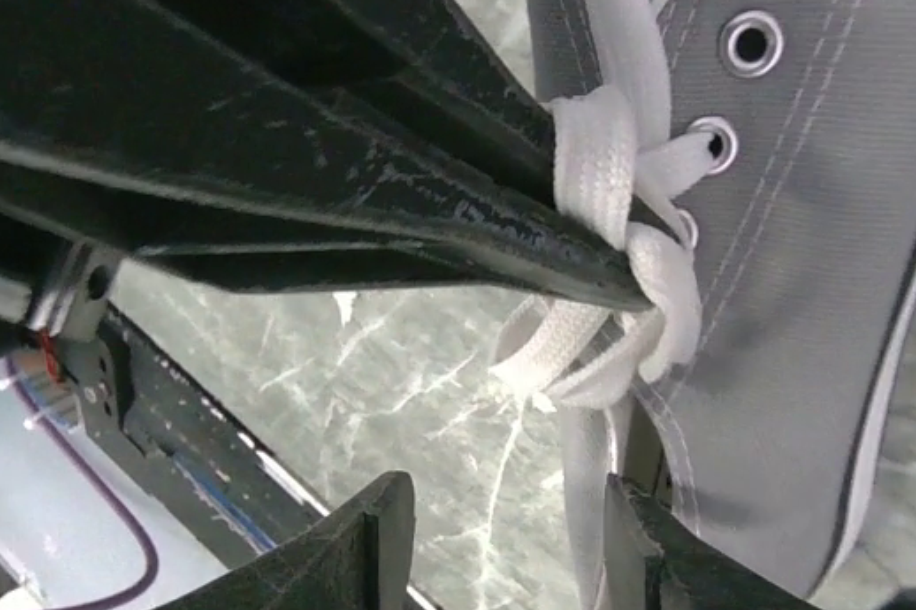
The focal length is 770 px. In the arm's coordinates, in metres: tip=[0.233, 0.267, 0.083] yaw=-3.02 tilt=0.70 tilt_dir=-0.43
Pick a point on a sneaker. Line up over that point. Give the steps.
Sneaker: pixel (791, 108)
Where the gripper would land: (579, 435)
Error right in the image: about 0.034 m
Error up in the image: about 0.069 m
Image right, in the arm's axes = (cos(yaw), sin(yaw)) = (cos(-3.02), sin(-3.02)) = (-0.993, -0.121)
Image up, in the arm's axes = (-sin(yaw), cos(yaw)) = (0.121, -0.993)
Move = error right * image right + error up * image up = 0.034 * (-0.993, -0.121) + 0.069 * (0.121, -0.993) = (-0.025, -0.073) m
New position = tip + move = (0.233, 0.267) + (-0.025, -0.073) = (0.208, 0.194) m
Length of the move = sqrt((-0.025)^2 + (-0.073)^2) = 0.077 m
Lined up before moving (within 0.02 m)? 0.077 >= 0.02, so no
